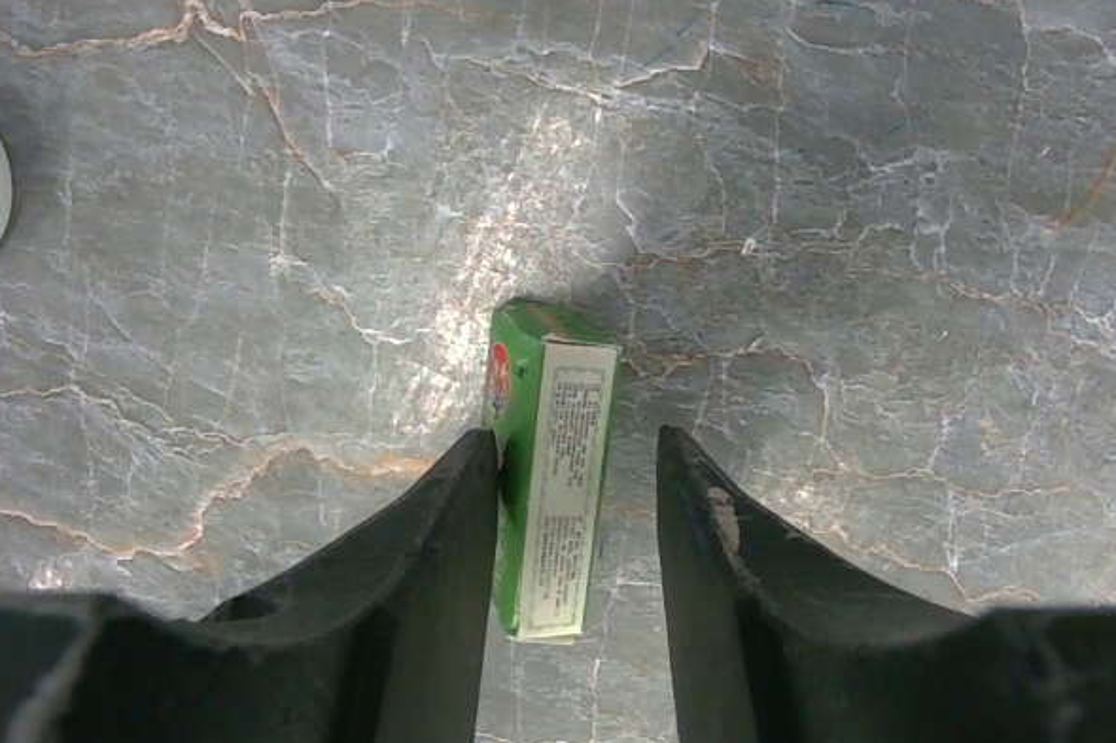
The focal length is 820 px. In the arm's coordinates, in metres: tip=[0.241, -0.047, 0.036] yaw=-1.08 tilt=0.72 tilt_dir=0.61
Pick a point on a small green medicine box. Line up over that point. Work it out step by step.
Small green medicine box: pixel (555, 458)
Spot straight below the gripper: (573, 448)
Error right in the picture ≈ -0.003 m
Error up in the picture ≈ -0.001 m
Picture right, in the arm's axes = (cos(yaw), sin(yaw)) = (cos(-1.08), sin(-1.08)) = (0.471, -0.882)
Picture up, in the arm's axes = (-sin(yaw), cos(yaw)) = (0.882, 0.471)
Move = error right × picture right + error up × picture up = -0.003 × (0.471, -0.882) + (-0.001) × (0.882, 0.471) = (-0.002, 0.002) m
New position = tip + move = (0.241, -0.047) + (-0.002, 0.002) = (0.239, -0.045) m
Distance to move = √((-0.002)² + 0.002²) = 0.003 m
Already lined up (within 0.02 m)? 0.003 < 0.02, so yes
